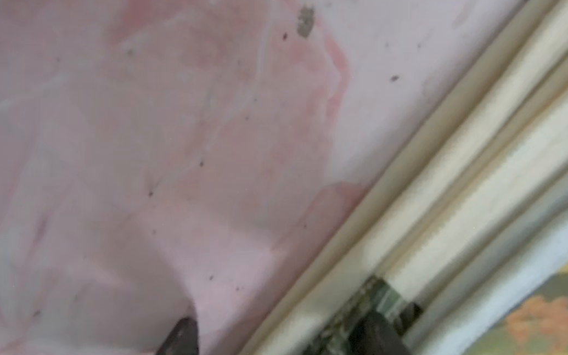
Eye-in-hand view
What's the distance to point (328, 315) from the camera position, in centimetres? 10.0 centimetres
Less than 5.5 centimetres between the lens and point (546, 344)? No
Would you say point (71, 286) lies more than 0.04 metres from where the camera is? Yes
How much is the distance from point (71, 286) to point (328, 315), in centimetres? 6.2 centimetres
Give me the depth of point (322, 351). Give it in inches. 4.0 inches
